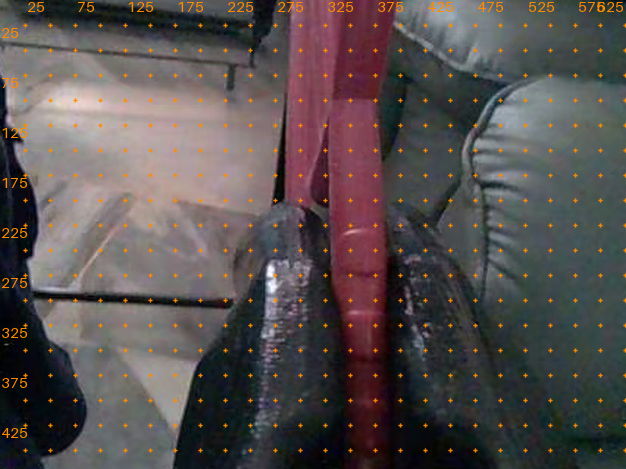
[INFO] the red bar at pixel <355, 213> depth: 0.071 meters.
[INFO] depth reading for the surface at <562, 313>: 0.340 meters.
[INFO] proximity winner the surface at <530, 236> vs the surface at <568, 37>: The surface at <530, 236>.
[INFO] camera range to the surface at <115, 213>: 0.976 meters.
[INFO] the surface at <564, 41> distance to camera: 0.473 meters.
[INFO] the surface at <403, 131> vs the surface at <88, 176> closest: The surface at <403, 131>.
